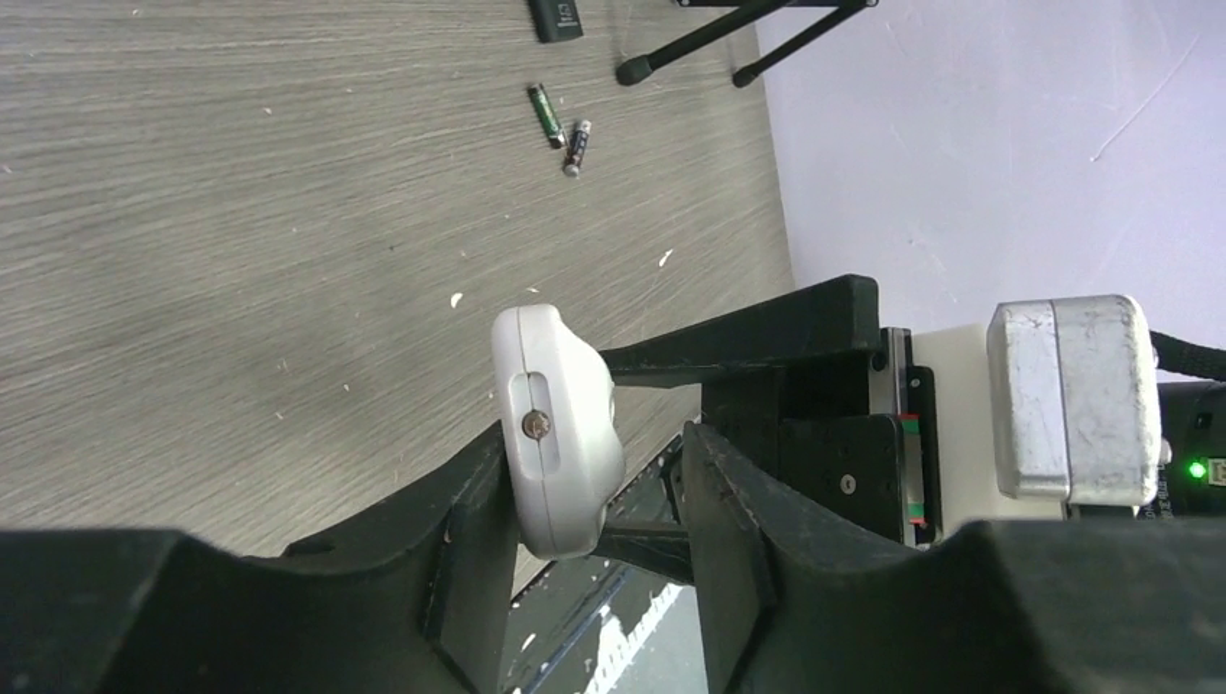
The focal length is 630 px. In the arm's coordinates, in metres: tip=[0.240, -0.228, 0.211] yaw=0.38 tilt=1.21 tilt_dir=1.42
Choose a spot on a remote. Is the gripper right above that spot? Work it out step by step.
Remote: pixel (557, 434)
Spot straight below the gripper: (237, 408)
Offset right in the image ≈ -0.032 m, after correcting for the viewing angle (in raw pixels, the point is right of the landing spot)
Offset up in the image ≈ 0.000 m
Image right, in the arm's axes = (cos(yaw), sin(yaw)) = (cos(0.38), sin(0.38)) = (0.929, 0.371)
Image up, in the arm's axes = (-sin(yaw), cos(yaw)) = (-0.371, 0.929)
Move = offset right × image right + offset up × image up = -0.032 × (0.929, 0.371) + 0.000 × (-0.371, 0.929) = (-0.030, -0.012) m
New position = tip + move = (0.240, -0.228) + (-0.030, -0.012) = (0.210, -0.240) m
Length of the move = √((-0.030)² + (-0.012)²) = 0.032 m
Lined up (within 0.02 m)? 0.032 ≥ 0.02, so no
